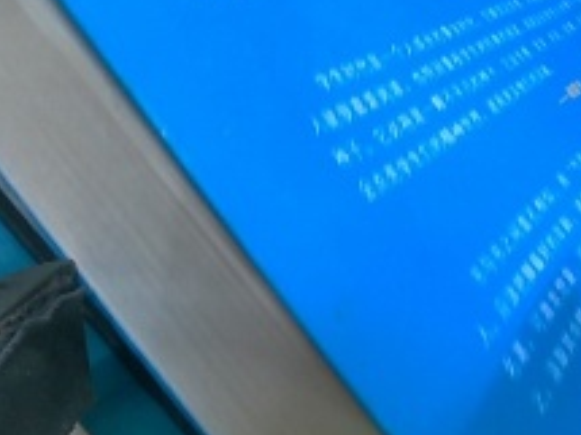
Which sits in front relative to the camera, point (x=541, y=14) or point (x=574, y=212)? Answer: point (x=574, y=212)
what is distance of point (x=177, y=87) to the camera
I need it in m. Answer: 0.076
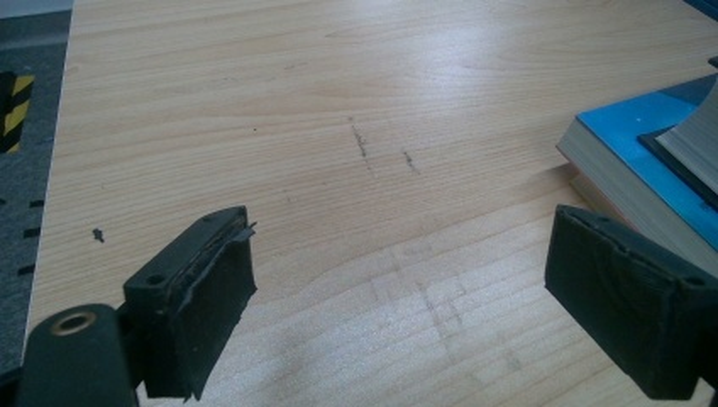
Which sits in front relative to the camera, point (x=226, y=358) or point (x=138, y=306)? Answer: point (x=138, y=306)
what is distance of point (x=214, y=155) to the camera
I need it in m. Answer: 0.186
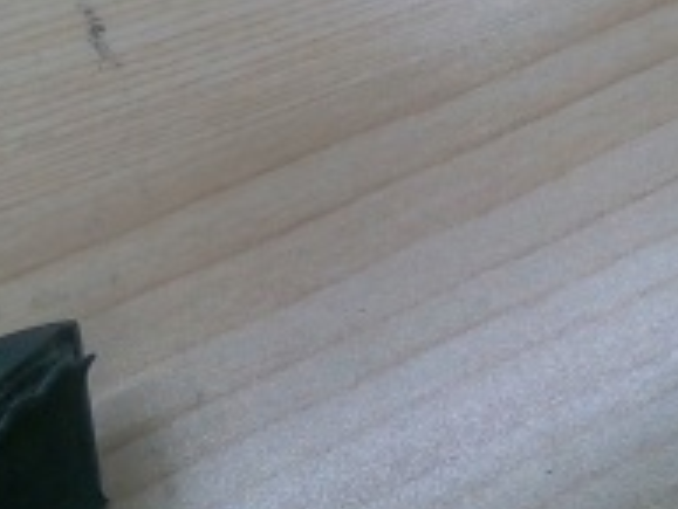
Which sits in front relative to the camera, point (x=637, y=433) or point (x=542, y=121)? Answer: point (x=637, y=433)
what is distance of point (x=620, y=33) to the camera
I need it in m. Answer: 0.132
